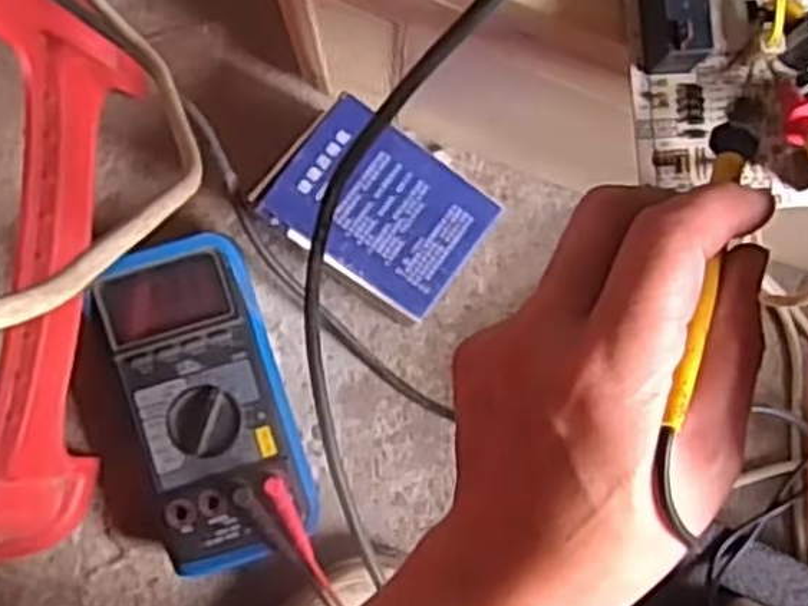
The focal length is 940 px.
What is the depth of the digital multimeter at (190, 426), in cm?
58.0
